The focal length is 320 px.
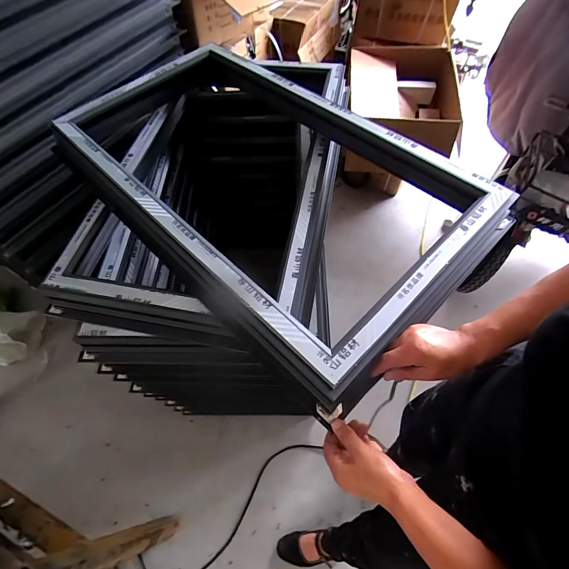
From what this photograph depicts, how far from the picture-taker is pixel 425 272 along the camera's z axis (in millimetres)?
503

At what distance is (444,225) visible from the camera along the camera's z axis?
5.700 ft

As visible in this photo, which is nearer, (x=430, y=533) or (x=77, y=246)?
(x=430, y=533)

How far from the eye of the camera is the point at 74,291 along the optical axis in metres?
0.593

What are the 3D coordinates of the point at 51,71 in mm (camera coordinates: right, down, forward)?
(-777, -708, 1072)

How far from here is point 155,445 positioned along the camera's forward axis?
49.87 inches

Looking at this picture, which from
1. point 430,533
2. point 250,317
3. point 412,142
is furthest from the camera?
point 412,142

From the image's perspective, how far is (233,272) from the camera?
0.511m

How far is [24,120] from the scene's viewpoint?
0.818 meters

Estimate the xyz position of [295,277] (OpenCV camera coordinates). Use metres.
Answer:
(0.019, -0.011, 0.596)

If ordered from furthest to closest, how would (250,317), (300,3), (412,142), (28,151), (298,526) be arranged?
(300,3) > (298,526) > (28,151) > (412,142) > (250,317)

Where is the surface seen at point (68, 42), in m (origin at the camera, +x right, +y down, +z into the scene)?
(-0.699, -0.778, 1.044)

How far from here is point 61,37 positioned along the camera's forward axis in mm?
1060

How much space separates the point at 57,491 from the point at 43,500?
0.143 feet

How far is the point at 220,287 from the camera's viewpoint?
51.7 cm

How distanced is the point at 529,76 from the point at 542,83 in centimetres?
8.0

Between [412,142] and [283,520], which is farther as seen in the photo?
[283,520]

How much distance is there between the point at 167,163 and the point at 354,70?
1.039m

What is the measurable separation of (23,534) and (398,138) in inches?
44.55

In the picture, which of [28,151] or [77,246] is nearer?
[77,246]

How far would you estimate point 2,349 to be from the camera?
126.4 cm

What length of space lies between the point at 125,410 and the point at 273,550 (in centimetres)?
76.9

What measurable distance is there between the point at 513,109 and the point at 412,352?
1466mm
